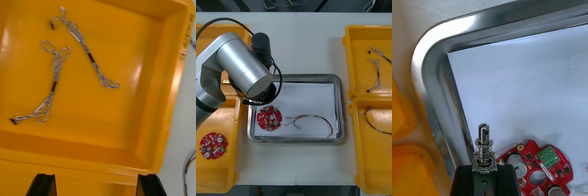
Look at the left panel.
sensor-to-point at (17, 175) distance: 32.3 centimeters
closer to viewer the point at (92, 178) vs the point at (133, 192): the point at (92, 178)
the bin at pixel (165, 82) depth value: 31.2 centimeters
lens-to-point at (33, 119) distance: 32.0 centimeters
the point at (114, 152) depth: 34.0 centimeters
